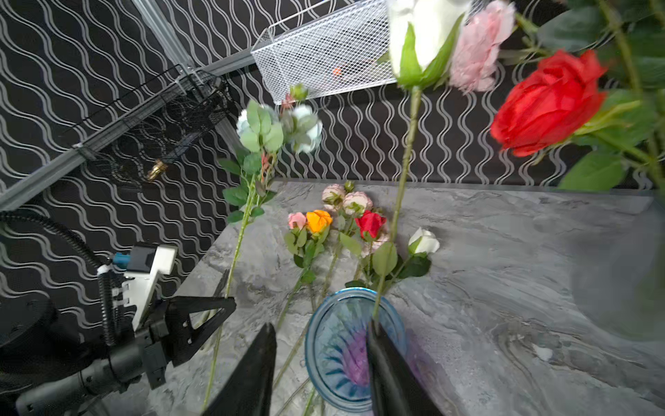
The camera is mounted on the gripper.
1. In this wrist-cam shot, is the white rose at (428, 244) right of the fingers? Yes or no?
yes
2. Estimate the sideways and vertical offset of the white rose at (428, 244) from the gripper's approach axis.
right: 22.0 cm / down: 19.3 cm
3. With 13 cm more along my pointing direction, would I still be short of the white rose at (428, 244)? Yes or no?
yes
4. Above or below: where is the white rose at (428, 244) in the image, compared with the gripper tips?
above
